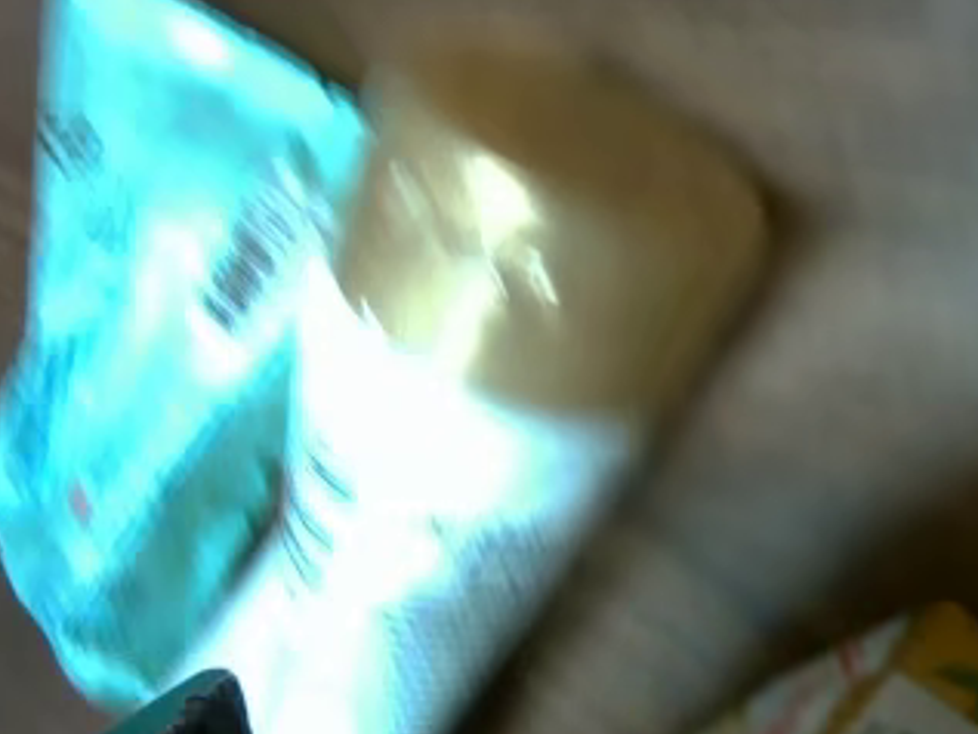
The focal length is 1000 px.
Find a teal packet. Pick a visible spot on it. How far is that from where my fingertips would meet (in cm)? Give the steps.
Where the fingertips would meet: at (618, 729), depth ~ 9.5 cm
Teal packet: at (112, 473), depth ~ 17.5 cm
Ahead = object depth - fingertip depth = 17.5 - 9.5 = 8.0 cm
Right of the fingertips ~ -8.9 cm
Down from the fingertips ~ -1.5 cm
Total distance = sqrt(ahead**2 + right**2 + down**2) = sqrt(8.0**2 + (-8.9)**2 + (-1.5)**2) = 12.1 cm
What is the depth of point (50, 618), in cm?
18.7
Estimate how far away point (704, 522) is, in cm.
15.2
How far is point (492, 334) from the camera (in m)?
0.108
